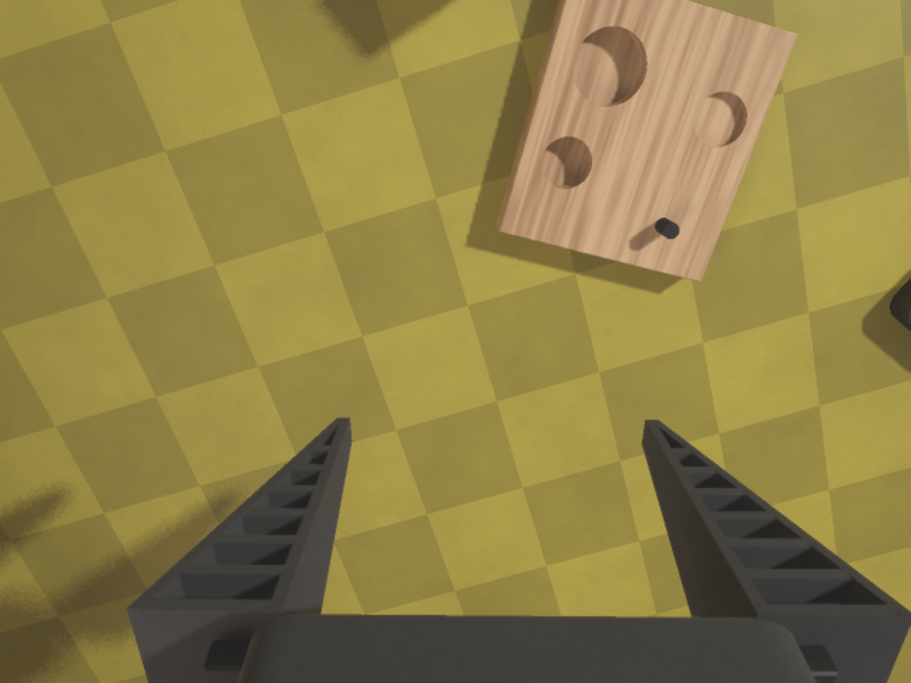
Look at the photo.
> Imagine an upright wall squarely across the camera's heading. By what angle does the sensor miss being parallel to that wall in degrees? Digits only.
69
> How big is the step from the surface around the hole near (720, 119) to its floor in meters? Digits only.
0.004
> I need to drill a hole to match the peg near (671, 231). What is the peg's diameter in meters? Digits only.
0.007
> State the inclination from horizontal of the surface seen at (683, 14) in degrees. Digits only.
0
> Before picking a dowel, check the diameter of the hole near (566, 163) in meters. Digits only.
0.022
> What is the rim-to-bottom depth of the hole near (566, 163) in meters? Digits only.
0.010
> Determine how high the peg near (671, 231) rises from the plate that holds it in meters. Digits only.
0.012
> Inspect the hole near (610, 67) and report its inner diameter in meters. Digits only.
0.030
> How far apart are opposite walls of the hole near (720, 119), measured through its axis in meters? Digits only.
0.022
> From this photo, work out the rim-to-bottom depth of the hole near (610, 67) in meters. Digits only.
0.010
